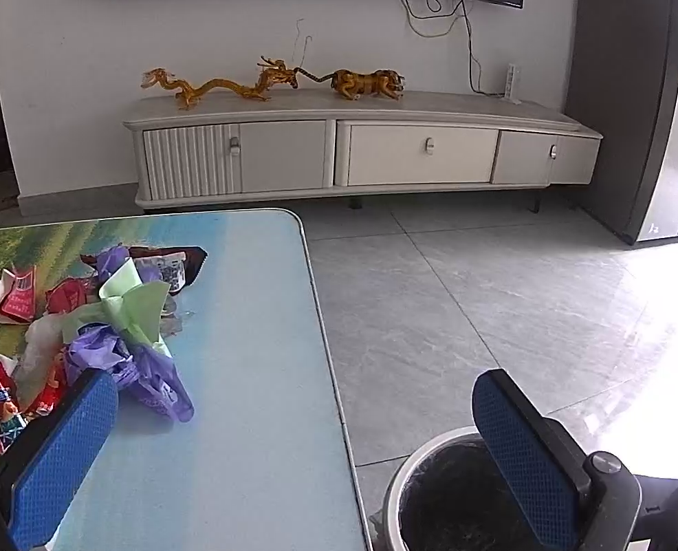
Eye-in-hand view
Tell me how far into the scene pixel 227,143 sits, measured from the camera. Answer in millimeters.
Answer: approximately 1178 mm
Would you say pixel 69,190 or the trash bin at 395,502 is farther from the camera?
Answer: pixel 69,190
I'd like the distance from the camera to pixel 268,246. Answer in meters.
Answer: approximately 0.441 m
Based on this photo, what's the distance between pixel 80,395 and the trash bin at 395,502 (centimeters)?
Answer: approximately 41.2 cm
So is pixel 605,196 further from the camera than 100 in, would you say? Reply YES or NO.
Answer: NO
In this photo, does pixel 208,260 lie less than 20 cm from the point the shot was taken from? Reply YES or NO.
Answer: NO
